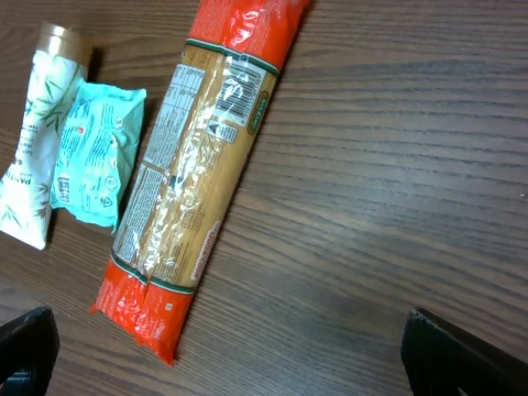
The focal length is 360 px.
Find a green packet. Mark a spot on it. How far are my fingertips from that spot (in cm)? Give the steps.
Where the fingertips would meet: pixel (226, 327), depth ≈ 9.5 cm
Green packet: pixel (95, 163), depth ≈ 31.8 cm
Forward = object depth - fingertip depth = 31.8 - 9.5 = 22.3 cm
Right of the fingertips ≈ -11.8 cm
Down from the fingertips ≈ -6.5 cm
Straight-line distance = √(forward² + right² + down²) = √(22.3² + (-11.8)² + (-6.5)²) = 26.1 cm
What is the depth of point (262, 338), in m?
0.273
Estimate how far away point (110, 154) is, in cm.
31.2
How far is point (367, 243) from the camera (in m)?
0.249
